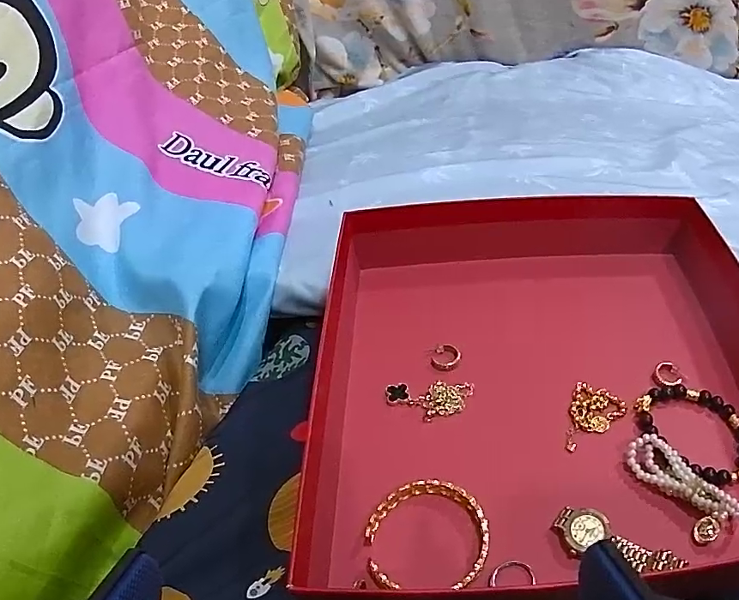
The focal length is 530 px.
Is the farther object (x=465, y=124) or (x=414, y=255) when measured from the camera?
(x=465, y=124)

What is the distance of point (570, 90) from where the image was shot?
2.752ft

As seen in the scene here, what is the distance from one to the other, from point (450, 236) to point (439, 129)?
377 mm

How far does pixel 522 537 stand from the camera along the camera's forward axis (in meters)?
0.212

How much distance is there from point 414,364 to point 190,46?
0.476 metres

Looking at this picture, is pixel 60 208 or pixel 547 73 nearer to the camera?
pixel 60 208

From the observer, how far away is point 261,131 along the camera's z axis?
53.7cm

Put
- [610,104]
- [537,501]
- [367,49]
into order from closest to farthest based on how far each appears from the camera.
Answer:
[537,501] < [610,104] < [367,49]

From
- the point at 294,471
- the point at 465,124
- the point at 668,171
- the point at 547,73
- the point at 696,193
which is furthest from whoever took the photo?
the point at 547,73

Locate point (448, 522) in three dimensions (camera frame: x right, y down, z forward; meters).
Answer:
(0.037, 0.101, 0.224)

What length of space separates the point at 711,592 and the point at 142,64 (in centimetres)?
62.7

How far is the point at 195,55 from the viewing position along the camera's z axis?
0.541 meters

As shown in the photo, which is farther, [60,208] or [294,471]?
[60,208]

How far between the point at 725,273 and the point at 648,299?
0.185ft

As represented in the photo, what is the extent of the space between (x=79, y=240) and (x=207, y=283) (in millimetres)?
113

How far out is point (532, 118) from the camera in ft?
2.299

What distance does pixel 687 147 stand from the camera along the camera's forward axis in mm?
569

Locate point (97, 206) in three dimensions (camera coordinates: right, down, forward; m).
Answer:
(-0.215, -0.083, 0.380)

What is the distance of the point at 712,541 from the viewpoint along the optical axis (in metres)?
0.188

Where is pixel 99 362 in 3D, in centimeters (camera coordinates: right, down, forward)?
(-17.1, 3.4, 30.1)

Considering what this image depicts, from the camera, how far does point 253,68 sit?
0.607 m

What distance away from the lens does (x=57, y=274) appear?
12.11 inches

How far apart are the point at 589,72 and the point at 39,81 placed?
909 millimetres
